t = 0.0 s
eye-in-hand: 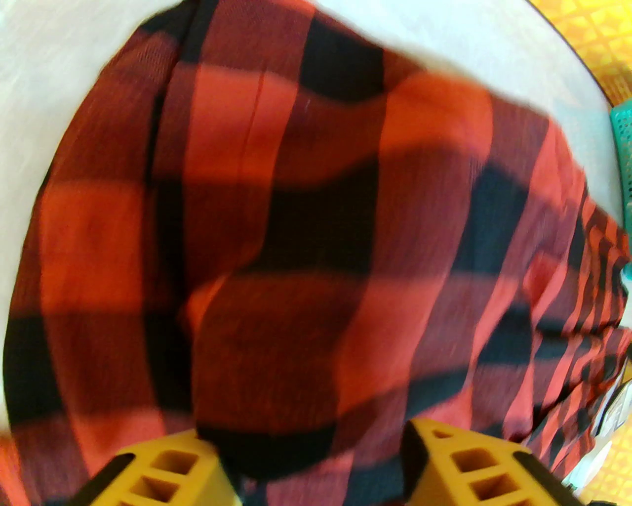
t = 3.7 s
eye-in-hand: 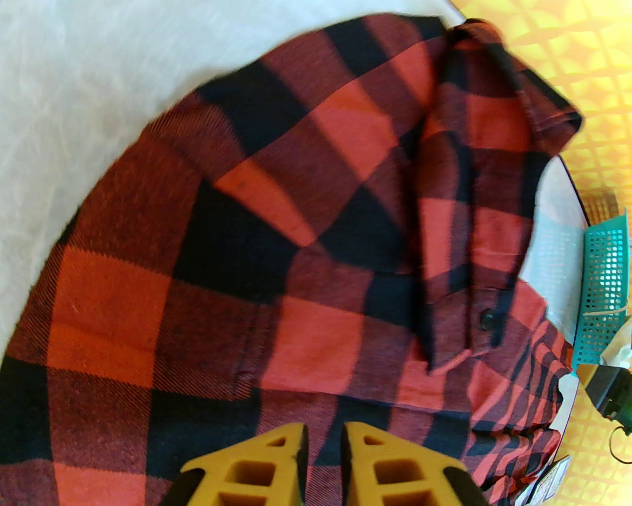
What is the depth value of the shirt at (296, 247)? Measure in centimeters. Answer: 12.1
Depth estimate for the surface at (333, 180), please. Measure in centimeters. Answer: 13.1
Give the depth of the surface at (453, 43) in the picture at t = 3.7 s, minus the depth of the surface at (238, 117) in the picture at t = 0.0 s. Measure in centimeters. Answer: 6.5
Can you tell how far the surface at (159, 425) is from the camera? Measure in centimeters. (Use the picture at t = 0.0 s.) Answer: 9.4
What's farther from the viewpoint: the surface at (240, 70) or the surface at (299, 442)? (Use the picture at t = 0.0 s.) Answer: surface at (240, 70)
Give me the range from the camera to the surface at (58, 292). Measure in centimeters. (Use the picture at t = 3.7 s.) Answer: 7.5
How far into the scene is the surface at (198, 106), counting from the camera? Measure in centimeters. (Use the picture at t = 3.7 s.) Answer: 9.8
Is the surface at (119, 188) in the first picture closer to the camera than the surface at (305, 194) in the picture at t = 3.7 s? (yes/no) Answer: yes
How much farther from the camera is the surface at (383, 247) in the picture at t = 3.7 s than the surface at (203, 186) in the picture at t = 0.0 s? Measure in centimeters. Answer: 4.5
